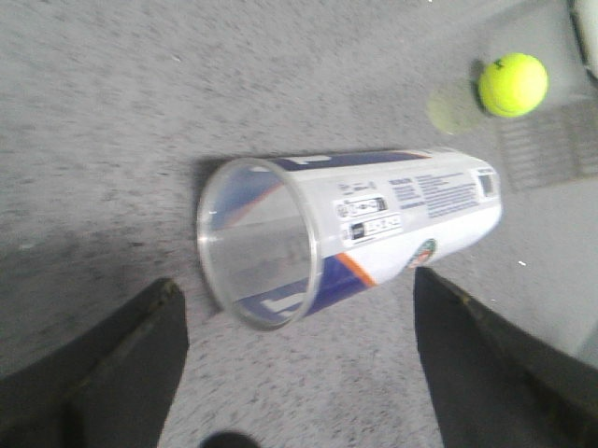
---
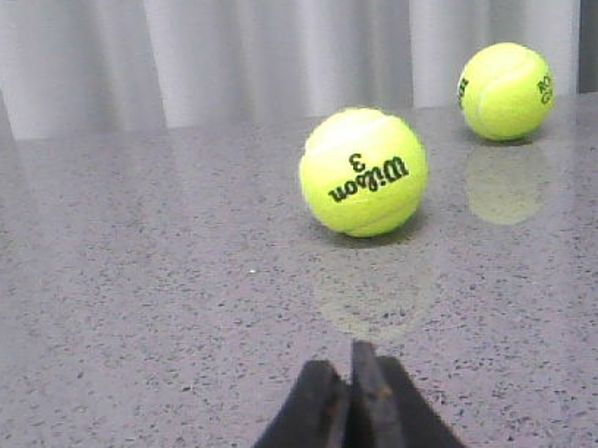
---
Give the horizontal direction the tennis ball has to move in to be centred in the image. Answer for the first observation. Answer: left
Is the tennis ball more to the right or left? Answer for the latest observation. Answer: right
